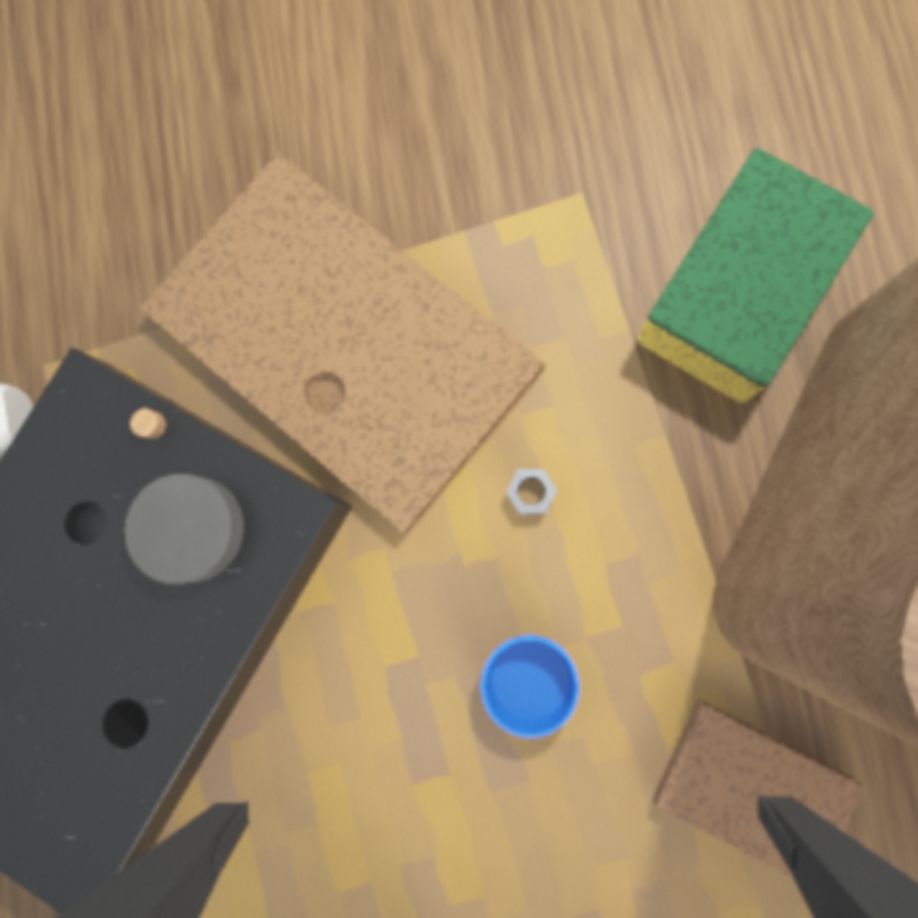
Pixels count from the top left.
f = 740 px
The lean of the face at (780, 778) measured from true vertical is 90°.
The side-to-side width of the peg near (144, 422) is 1.1 cm.
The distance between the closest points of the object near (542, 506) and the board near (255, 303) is 2.1 cm.
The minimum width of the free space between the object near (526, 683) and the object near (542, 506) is 5.2 cm.
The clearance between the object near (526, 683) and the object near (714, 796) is 4.7 cm.
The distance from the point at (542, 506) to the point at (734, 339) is 10.5 cm.
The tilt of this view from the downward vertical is 10°.
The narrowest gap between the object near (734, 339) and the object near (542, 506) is 7.3 cm.
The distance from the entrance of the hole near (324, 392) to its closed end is 0.6 cm.
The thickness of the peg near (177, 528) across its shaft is 4.4 cm.
